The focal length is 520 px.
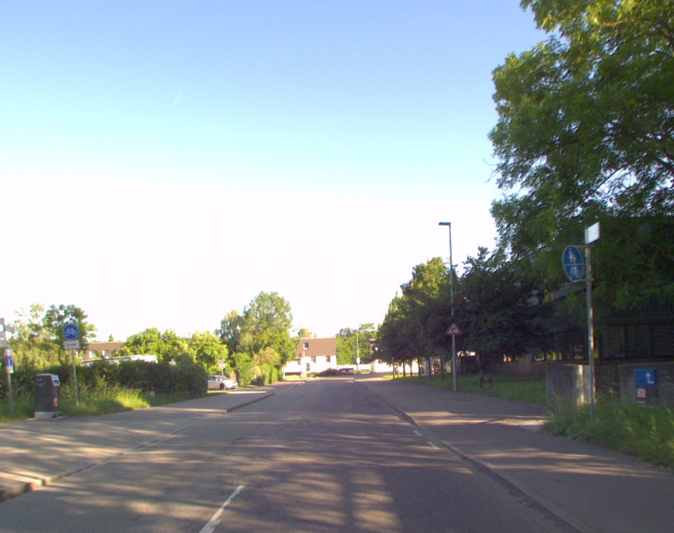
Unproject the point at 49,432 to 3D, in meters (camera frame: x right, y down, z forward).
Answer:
(-7.02, 3.96, 12.15)

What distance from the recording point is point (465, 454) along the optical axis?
8060mm

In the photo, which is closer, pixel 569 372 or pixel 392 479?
pixel 392 479

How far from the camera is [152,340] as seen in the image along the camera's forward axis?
182 ft

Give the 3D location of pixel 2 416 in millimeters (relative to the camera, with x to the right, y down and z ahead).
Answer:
(-10511, 4630, 15707)

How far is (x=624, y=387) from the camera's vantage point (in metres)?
10.8

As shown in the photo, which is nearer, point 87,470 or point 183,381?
point 87,470

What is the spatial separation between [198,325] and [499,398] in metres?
42.1

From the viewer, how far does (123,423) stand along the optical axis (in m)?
14.2

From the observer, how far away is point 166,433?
12.5 m

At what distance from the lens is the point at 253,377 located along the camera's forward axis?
178 ft

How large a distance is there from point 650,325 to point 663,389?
18.1 metres

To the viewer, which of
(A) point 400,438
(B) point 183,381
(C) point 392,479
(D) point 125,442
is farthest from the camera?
(B) point 183,381

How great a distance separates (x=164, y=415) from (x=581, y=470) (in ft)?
45.9

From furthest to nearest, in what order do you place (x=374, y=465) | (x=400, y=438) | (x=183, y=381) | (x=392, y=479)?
(x=183, y=381) → (x=400, y=438) → (x=374, y=465) → (x=392, y=479)

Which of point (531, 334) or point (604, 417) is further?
point (531, 334)

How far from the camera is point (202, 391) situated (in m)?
31.3

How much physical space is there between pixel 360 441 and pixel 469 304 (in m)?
17.8

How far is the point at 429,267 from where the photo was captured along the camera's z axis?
3656cm

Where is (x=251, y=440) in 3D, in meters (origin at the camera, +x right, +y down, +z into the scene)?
(-1.73, 3.47, 10.10)

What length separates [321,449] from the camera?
864cm

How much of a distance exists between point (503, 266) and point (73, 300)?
68.2 feet

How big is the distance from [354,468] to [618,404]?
569 centimetres
